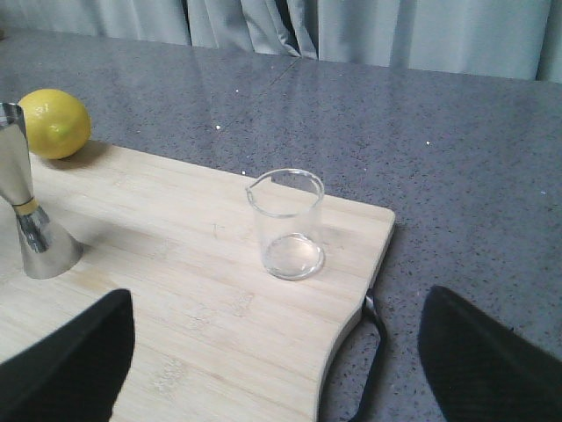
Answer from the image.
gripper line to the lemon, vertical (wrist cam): Up by 5 millimeters
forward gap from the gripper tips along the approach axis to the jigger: 177 millimeters
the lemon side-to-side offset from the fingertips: Left by 199 millimeters
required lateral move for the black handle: Right
